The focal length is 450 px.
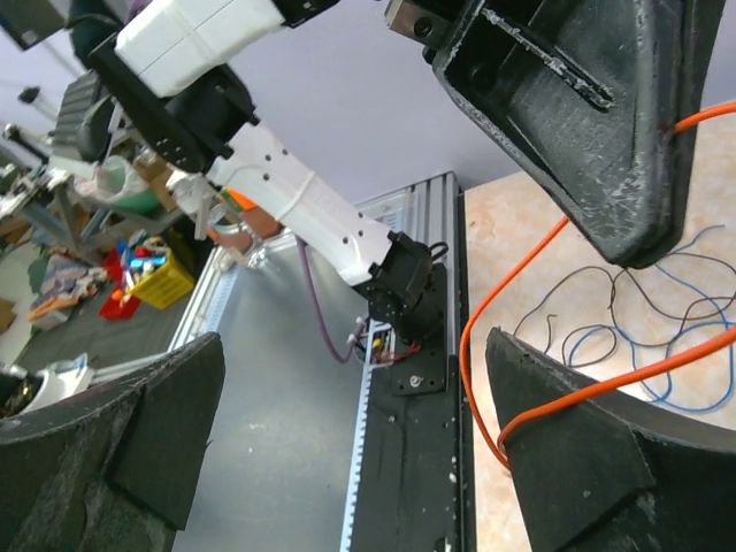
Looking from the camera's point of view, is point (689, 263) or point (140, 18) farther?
point (689, 263)

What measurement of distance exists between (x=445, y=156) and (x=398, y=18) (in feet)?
2.13

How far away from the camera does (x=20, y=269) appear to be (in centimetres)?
384.6

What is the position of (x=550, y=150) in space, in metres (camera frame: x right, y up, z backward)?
(0.048, 0.034, -0.118)

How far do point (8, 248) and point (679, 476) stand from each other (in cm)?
501.3

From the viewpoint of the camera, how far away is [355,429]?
55.6cm

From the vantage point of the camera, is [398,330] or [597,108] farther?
[398,330]

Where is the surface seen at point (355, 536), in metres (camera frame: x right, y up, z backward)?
(-0.013, -0.269, -0.469)

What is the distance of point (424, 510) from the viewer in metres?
0.45

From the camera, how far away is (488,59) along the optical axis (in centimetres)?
13.4

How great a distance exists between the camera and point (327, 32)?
0.63 meters

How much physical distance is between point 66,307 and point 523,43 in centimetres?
387.9

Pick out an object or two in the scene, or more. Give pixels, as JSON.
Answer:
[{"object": "orange cable", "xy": [466, 342]}]

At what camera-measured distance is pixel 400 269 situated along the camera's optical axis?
0.50 m

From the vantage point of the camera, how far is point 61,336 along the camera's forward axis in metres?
3.11

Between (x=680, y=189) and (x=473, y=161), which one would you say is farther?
(x=473, y=161)

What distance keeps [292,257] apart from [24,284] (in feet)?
13.47

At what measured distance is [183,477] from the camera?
0.12 m
